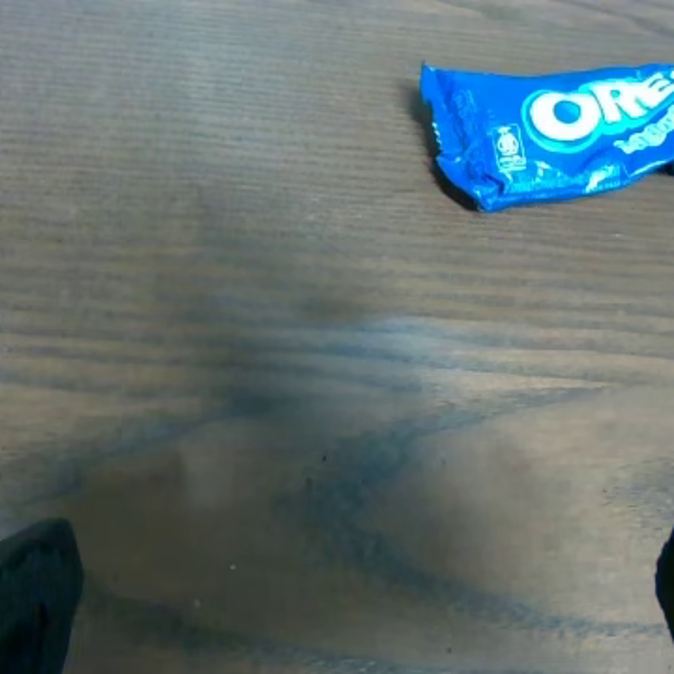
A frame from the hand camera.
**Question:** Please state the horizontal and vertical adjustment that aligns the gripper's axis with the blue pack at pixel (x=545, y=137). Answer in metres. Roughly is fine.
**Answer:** Go 0.06 m to the right and 0.04 m up.

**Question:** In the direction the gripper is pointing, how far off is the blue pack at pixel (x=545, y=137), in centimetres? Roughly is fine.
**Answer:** 16 cm more.

